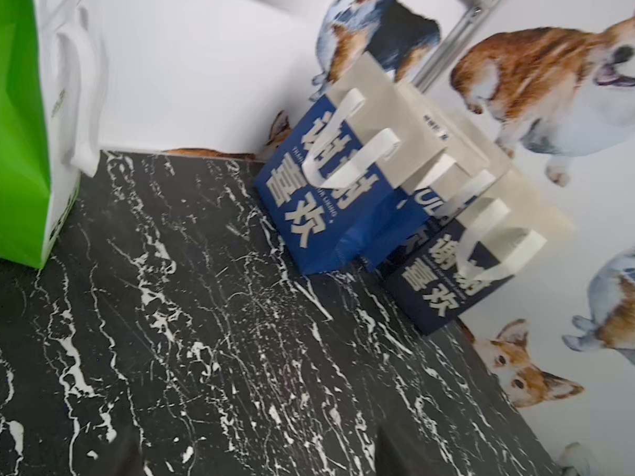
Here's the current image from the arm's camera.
proximity winner the surface at <623, 10> vs the surface at <171, 119> - the surface at <171, 119>
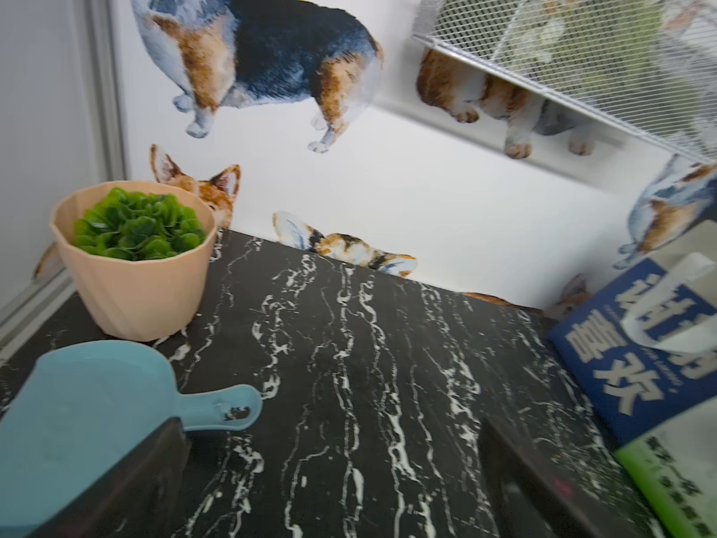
proximity winner the bags @ <602, 373> vs the scoop @ <68, 433> - the scoop
